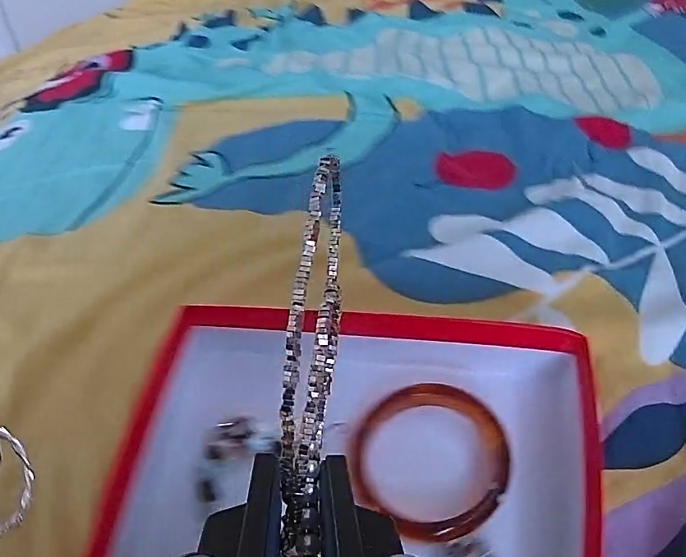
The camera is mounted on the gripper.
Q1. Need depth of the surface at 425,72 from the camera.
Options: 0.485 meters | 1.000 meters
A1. 0.485 meters

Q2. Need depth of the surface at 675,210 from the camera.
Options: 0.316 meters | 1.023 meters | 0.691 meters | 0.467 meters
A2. 0.316 meters

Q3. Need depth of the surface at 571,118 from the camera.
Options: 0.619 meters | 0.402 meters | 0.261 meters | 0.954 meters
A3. 0.402 meters

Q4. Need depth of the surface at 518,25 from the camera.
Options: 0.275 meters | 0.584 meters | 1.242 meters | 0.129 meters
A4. 0.584 meters

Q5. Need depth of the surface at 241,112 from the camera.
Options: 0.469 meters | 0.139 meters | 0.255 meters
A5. 0.469 meters

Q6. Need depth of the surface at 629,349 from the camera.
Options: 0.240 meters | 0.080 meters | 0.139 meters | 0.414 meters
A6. 0.240 meters

